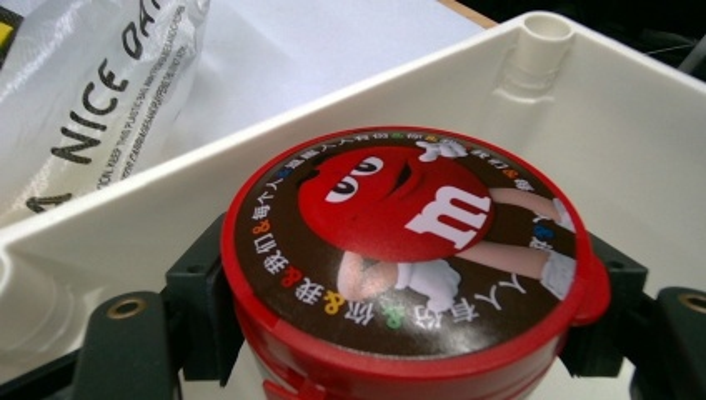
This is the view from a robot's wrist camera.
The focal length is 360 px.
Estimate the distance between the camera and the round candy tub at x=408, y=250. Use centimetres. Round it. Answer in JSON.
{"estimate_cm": 6}
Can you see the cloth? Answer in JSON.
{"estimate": false}
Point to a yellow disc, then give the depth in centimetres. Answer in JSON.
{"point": null, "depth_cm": null}
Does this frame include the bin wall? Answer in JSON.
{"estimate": true}
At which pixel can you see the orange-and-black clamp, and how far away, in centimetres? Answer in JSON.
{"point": null, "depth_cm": null}
